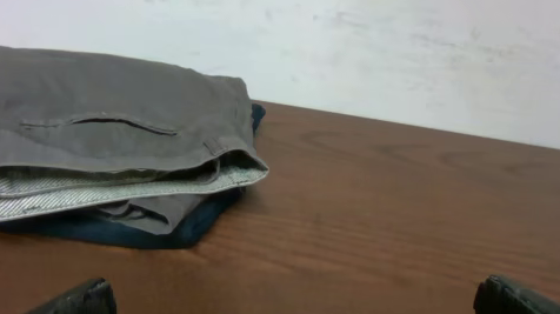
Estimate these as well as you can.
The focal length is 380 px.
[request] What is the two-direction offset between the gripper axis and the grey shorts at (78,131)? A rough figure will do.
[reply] 18 cm to the left and 4 cm down.
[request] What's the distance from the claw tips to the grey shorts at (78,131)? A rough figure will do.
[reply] Roughly 29 cm.
